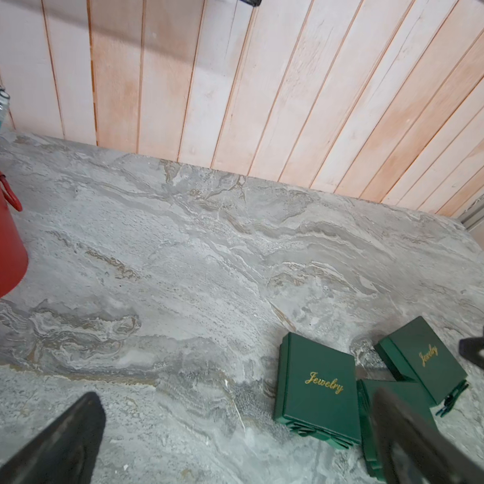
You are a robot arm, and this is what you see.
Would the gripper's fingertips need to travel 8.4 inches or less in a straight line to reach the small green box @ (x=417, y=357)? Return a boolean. false
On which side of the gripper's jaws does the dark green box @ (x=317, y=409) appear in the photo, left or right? right
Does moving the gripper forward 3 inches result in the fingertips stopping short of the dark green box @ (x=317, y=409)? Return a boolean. true
